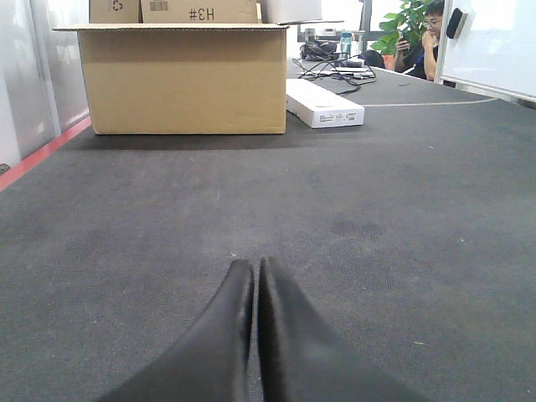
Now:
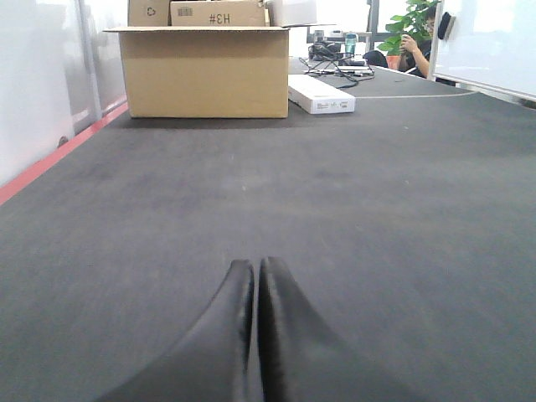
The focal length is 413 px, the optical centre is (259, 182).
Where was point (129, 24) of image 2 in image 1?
[90, 21]
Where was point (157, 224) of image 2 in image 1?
[97, 333]
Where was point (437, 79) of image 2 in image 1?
[445, 82]
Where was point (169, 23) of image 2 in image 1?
[140, 20]
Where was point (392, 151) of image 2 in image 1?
[424, 184]
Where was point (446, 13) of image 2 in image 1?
[457, 10]
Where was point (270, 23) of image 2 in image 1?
[263, 20]
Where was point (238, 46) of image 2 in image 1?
[225, 48]
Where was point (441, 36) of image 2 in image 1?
[451, 34]
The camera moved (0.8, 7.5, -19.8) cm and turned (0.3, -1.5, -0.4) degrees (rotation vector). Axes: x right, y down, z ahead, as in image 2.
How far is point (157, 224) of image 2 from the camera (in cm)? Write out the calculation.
In image 1: (97, 333)
Lens distortion: small
Without the rotation = (97, 333) rotated by (-0.3, 1.5, 0.4) degrees = (108, 333)
Shift in y = 333 − 224 = 109 px
Pixels from centre = 333 − 182 = 151 px
Depth = (focal length × move down − pixels from centre × move ahead) ÷ shift = (413 × 7.5 − 151 × (-19.8)) ÷ 109 = (3097.5 − (-2989.8)) ÷ 109 = 6087.3 ÷ 109 = 55.8 cm
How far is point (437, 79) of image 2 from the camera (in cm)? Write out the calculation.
In image 1: (445, 82)
Lens distortion: small
Without the rotation = (445, 82) rotated by (-0.3, 1.5, 0.4) degrees = (459, 84)
Shift in x = 459 − 437 = 22 px
Pixels from centre = 459 − 259 = 200 px
Depth = (focal length × move right − pixels from centre × move ahead) ÷ shift = (413 × 0.8 − 200 × (-19.8)) ÷ 22 = (330.4 − (-3960)) ÷ 22 = 4290.4 ÷ 22 = 195.0 cm
